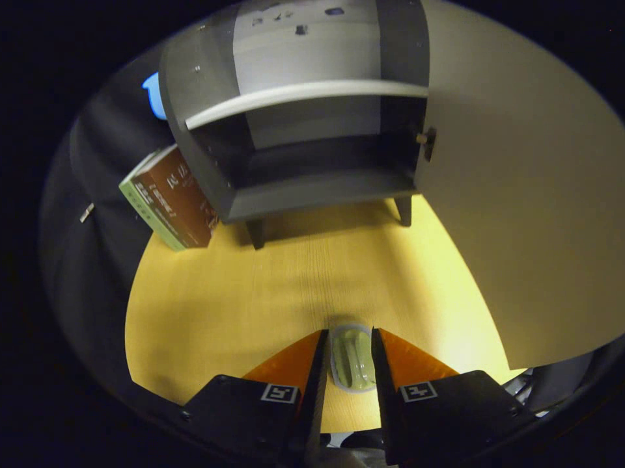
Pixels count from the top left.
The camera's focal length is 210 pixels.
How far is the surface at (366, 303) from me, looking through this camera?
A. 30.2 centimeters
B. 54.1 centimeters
A
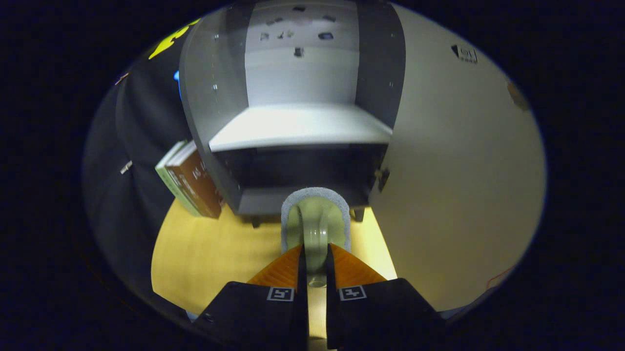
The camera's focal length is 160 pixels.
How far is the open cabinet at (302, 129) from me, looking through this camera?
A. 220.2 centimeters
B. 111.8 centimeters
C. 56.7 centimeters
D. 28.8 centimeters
D
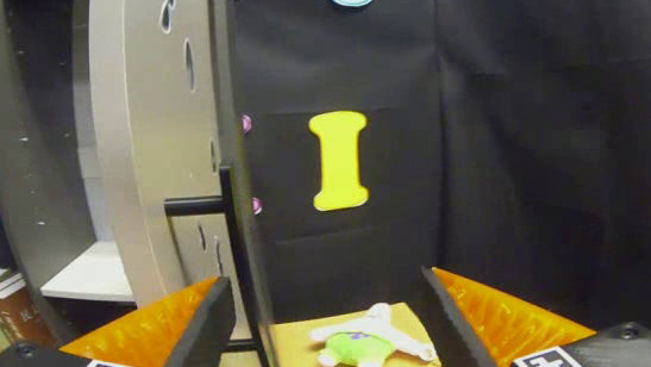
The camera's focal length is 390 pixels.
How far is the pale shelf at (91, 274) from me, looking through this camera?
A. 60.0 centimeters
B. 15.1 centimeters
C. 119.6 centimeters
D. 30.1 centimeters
A
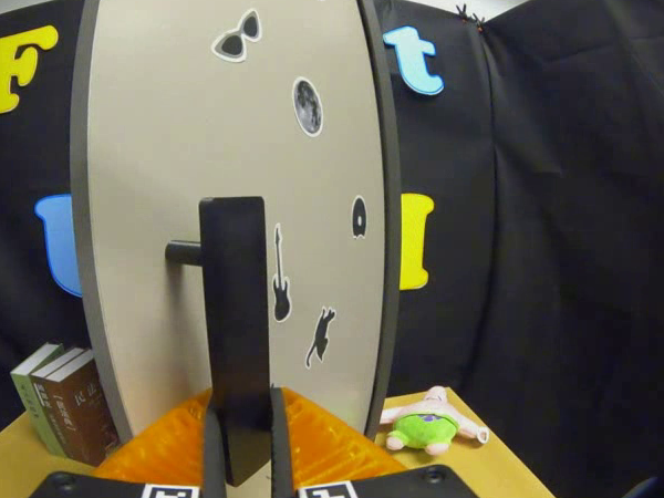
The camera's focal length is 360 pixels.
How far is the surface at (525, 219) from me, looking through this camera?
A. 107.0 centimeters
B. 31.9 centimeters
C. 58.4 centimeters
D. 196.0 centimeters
A
